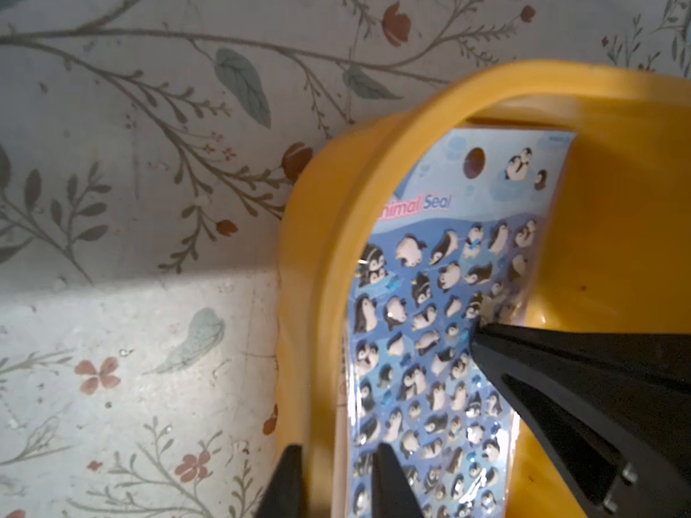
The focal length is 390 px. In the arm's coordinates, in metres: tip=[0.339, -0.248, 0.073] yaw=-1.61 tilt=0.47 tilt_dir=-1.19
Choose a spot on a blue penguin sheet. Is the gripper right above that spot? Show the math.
Blue penguin sheet: at (446, 266)
Where the gripper would land: (274, 352)
Gap right in the image: about 0.060 m
Gap up in the image: about 0.029 m
Image right, in the arm's axes = (cos(yaw), sin(yaw)) = (cos(-1.61), sin(-1.61)) = (-0.039, -0.999)
Image up, in the arm's axes = (-sin(yaw), cos(yaw)) = (0.999, -0.039)
Move = gap right * image right + gap up * image up = 0.060 * (-0.039, -0.999) + 0.029 * (0.999, -0.039) = (0.027, -0.061) m
Target = tip + move = (0.339, -0.248) + (0.027, -0.061) = (0.366, -0.309) m
Length of the move = sqrt(0.027^2 + (-0.061)^2) = 0.067 m
Lined up (within 0.02 m)? 0.067 >= 0.02, so no
